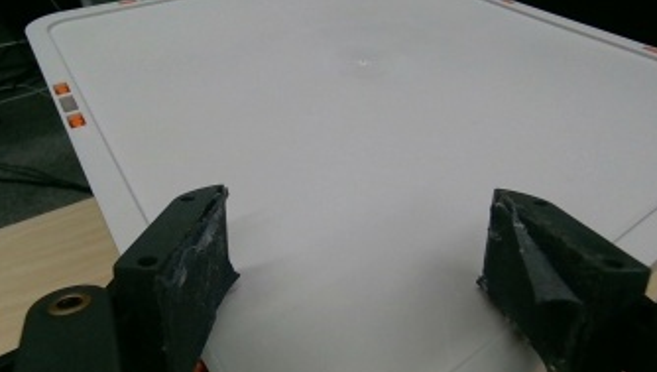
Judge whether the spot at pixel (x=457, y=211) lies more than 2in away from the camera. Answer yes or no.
yes
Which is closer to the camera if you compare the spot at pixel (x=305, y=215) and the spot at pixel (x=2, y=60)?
the spot at pixel (x=305, y=215)
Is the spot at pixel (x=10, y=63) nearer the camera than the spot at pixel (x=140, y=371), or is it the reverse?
the spot at pixel (x=140, y=371)
